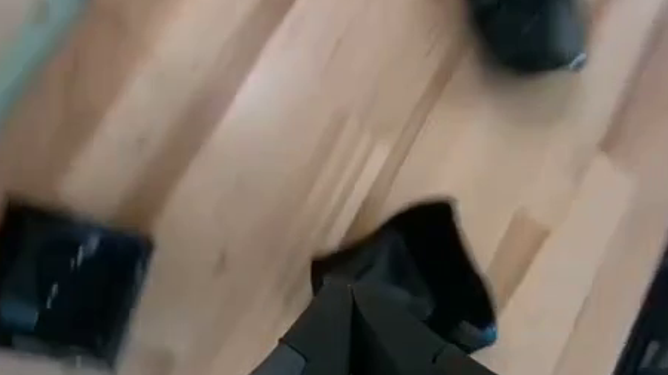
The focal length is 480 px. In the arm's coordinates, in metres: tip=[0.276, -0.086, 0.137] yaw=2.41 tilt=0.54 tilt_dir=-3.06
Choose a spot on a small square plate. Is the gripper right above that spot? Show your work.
Small square plate: pixel (55, 282)
Spot straight below the gripper: (224, 272)
Error right in the image ≈ -0.074 m
Error up in the image ≈ -0.002 m
Image right, in the arm's axes = (cos(yaw), sin(yaw)) = (cos(2.41), sin(2.41)) = (-0.744, 0.668)
Image up, in the arm's axes = (-sin(yaw), cos(yaw)) = (-0.668, -0.744)
Move = error right · image right + error up · image up = -0.074 · (-0.744, 0.668) + (-0.002) · (-0.668, -0.744) = (0.056, -0.048) m
New position = tip + move = (0.276, -0.086) + (0.056, -0.048) = (0.332, -0.134) m
Length of the move = √(0.056² + (-0.048)²) = 0.074 m
Lined up (within 0.02 m)? 0.074 ≥ 0.02, so no
